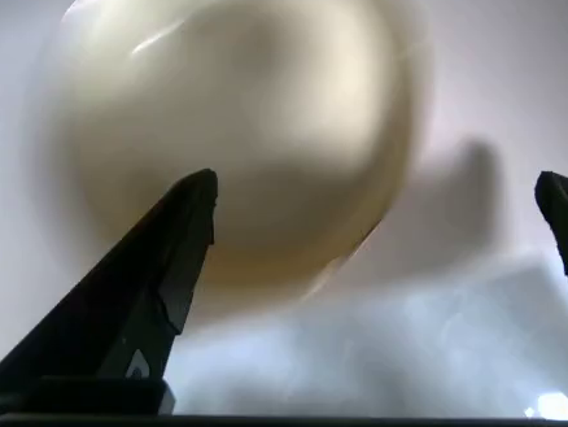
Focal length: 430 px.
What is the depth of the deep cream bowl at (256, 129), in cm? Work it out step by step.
True size ≈ 15.3 cm
Endpoints: (68, 129), (413, 129)
Apparent size = 413 - 68 = 345 px
Depth = focal length × true size / apparent size = 430 × 15.3 / 345 = 19.1 cm
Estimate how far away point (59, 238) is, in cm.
18.6
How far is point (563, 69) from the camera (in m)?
0.156
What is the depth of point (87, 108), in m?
0.191
